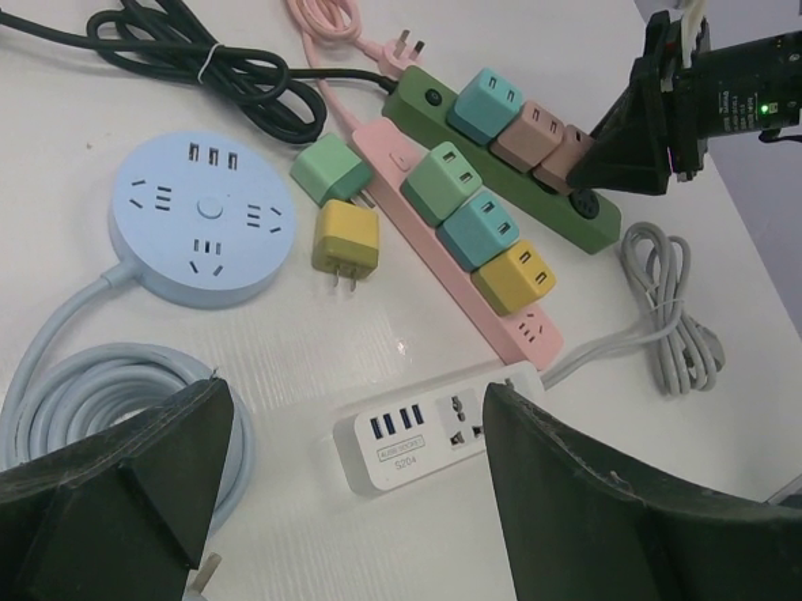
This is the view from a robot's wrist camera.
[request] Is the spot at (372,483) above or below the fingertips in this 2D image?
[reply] Below
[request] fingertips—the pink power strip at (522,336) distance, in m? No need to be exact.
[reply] 0.28
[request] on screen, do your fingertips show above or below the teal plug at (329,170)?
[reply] Below
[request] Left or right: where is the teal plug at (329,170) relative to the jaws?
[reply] left
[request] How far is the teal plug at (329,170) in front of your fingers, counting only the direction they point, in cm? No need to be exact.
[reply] 24
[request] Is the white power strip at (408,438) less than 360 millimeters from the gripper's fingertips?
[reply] Yes
